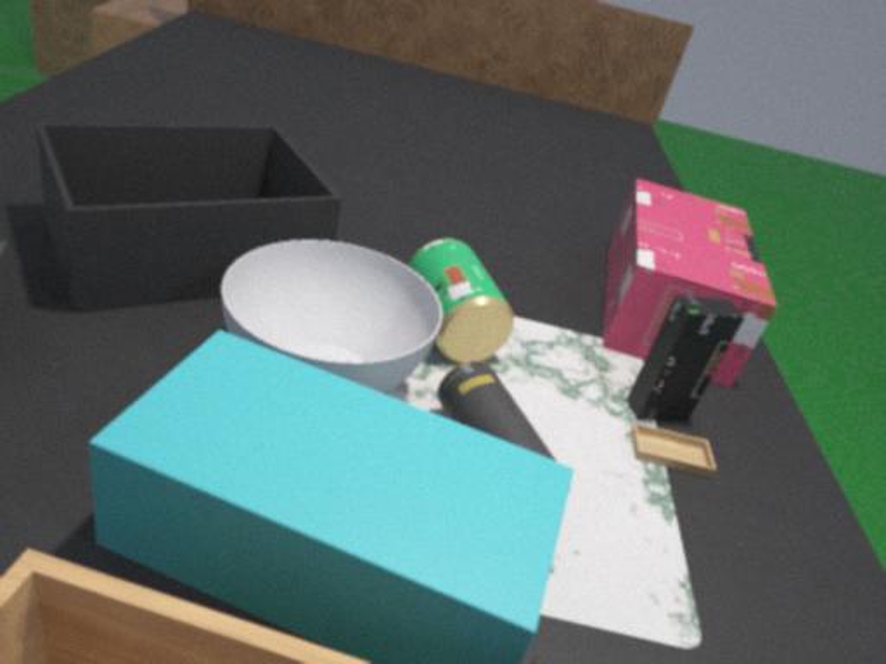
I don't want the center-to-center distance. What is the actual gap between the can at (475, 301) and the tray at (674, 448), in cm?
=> 13.5 cm
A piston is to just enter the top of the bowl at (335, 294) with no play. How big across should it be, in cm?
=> 16.8 cm
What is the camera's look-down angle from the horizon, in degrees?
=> 34°
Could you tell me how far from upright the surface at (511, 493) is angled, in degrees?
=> 90°
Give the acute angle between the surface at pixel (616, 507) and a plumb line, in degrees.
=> 90°
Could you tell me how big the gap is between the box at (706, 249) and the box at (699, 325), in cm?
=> 5.8 cm
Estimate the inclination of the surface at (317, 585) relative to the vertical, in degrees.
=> 0°
